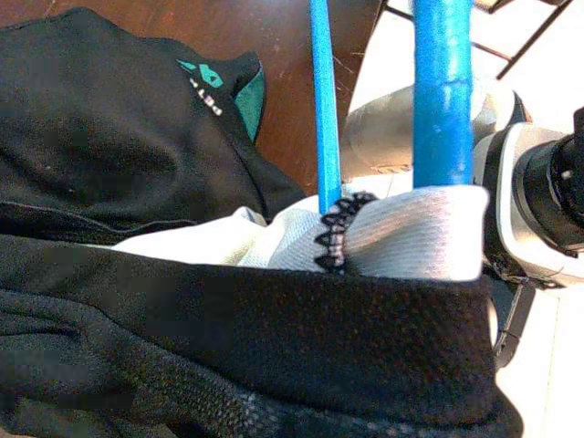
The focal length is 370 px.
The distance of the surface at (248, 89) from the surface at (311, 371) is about 28.1 cm.
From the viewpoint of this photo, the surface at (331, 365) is 6.3 cm away.
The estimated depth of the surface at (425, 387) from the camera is 5.9 cm.
